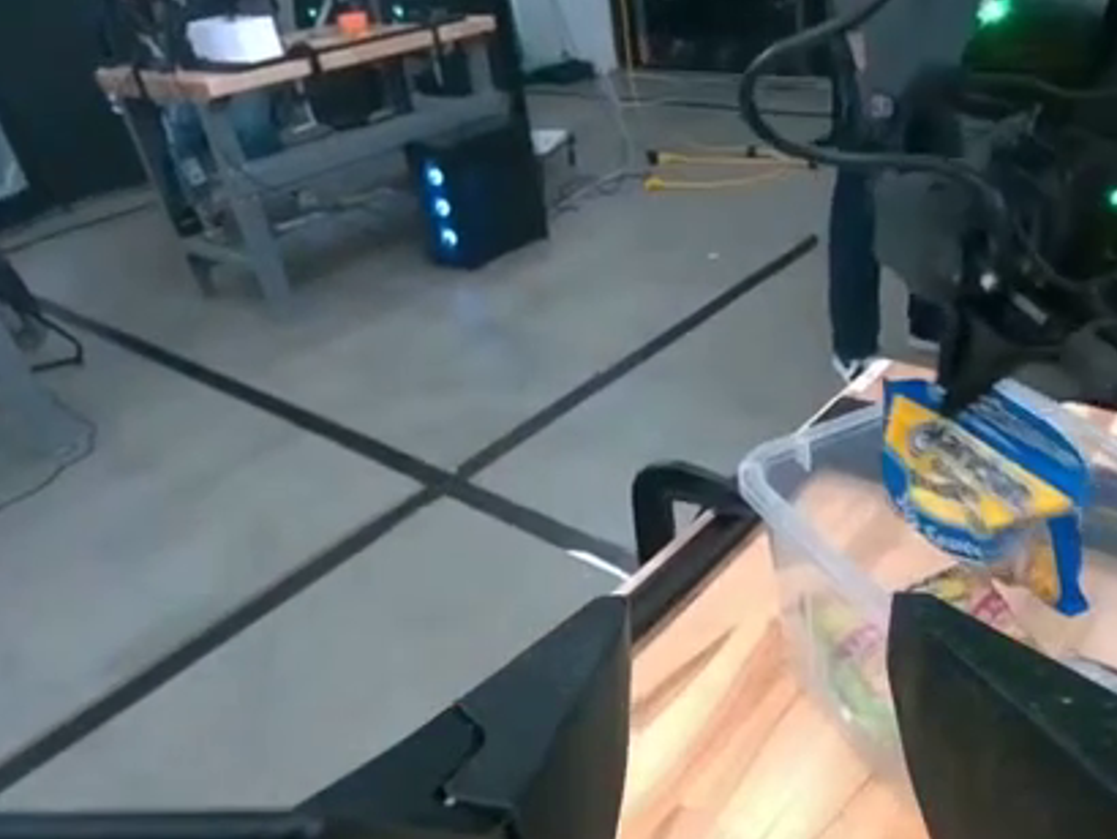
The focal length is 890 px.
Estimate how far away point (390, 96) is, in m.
3.443
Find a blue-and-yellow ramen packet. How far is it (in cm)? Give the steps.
Location: (987, 475)
Edges: (955, 553), (1031, 411)
Size in pixels = sqrt((1031 - 955)^2 + (553 - 411)^2) = 161 px
Physical size: about 8.1 cm
Distance from the camera = focal length * physical size / size in pixels = 890 * 8.1 / 161 = 44.8 cm
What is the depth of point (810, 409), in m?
2.556
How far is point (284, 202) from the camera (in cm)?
353.8
